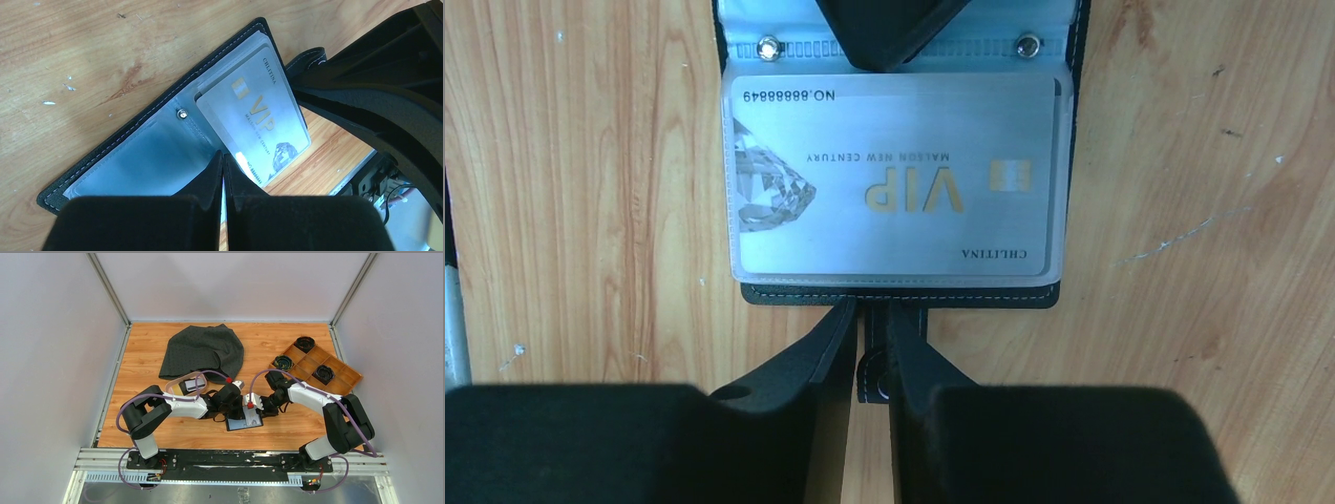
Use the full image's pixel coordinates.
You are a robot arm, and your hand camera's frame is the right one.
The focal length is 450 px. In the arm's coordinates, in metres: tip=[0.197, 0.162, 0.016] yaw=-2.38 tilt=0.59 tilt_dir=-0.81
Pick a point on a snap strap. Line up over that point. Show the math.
Snap strap: pixel (870, 373)
Spot straight below the gripper: (868, 303)
Offset right in the picture ≈ 0.001 m
Offset up in the picture ≈ -0.022 m
Picture right, in the arm's axes = (cos(yaw), sin(yaw)) = (cos(-2.38), sin(-2.38)) = (-0.724, -0.690)
Picture up, in the arm's axes = (-sin(yaw), cos(yaw)) = (0.690, -0.724)
Move = offset right · picture right + offset up · picture up = 0.001 · (-0.724, -0.690) + (-0.022) · (0.690, -0.724) = (-0.016, 0.015) m
Target = tip + move = (0.197, 0.162) + (-0.016, 0.015) = (0.181, 0.177) m
Distance to move = √((-0.016)² + 0.015²) = 0.022 m
Lined up before the move (within 0.02 m)? 0.022 ≥ 0.02, so no
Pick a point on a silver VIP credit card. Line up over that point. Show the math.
Silver VIP credit card: pixel (894, 181)
Spot straight below the gripper: (868, 303)
Offset right in the picture ≈ 0.009 m
Offset up in the picture ≈ 0.044 m
Picture right, in the arm's axes = (cos(yaw), sin(yaw)) = (cos(-2.38), sin(-2.38)) = (-0.724, -0.690)
Picture up, in the arm's axes = (-sin(yaw), cos(yaw)) = (0.690, -0.724)
Move = offset right · picture right + offset up · picture up = 0.009 · (-0.724, -0.690) + 0.044 · (0.690, -0.724) = (0.024, -0.038) m
Target = tip + move = (0.197, 0.162) + (0.024, -0.038) = (0.221, 0.124) m
Distance to move = √(0.024² + (-0.038)²) = 0.045 m
Lined up before the move (within 0.02 m)? 0.045 ≥ 0.02, so no
